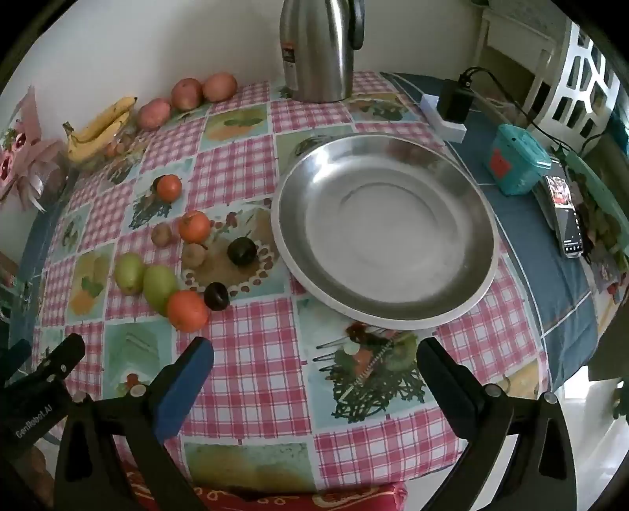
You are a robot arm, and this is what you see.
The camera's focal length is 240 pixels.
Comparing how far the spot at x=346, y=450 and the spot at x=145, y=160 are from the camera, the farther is the spot at x=145, y=160.
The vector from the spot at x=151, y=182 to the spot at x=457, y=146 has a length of 49.0 cm.
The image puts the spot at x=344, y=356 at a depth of 19.2 cm.
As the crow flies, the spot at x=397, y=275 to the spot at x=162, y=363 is 24.8 cm.
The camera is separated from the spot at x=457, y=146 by 29.7 cm.
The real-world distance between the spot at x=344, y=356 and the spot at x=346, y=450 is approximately 8.3 cm.
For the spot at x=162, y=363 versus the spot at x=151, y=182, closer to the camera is the spot at x=162, y=363.
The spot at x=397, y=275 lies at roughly 21.9 cm from the camera.
